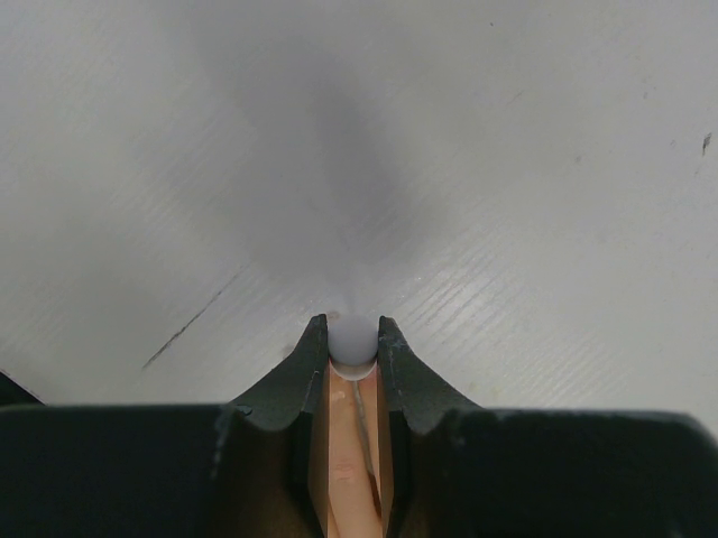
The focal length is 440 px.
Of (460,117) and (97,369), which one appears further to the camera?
(97,369)

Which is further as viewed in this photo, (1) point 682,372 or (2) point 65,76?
(1) point 682,372

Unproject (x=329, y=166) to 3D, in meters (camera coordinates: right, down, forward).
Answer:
(-0.011, -0.040, 0.162)

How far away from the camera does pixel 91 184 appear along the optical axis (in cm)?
16.2

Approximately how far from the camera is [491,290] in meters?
0.178

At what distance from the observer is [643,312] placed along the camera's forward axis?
0.182 m

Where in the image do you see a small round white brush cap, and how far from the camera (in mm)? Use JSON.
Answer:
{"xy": [353, 340], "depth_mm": 127}

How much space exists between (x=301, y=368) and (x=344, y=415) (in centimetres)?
8.4

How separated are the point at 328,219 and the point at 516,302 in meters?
0.083

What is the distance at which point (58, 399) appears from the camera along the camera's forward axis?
7.37 inches

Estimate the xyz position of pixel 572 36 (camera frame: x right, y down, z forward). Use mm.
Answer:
(75, -84, 153)

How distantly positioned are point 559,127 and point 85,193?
177 millimetres

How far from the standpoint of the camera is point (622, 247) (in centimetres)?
17.4

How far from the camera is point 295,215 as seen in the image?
0.547 feet

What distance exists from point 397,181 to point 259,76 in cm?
6.1

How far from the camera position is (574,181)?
0.166 metres

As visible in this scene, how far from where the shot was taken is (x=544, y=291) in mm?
178
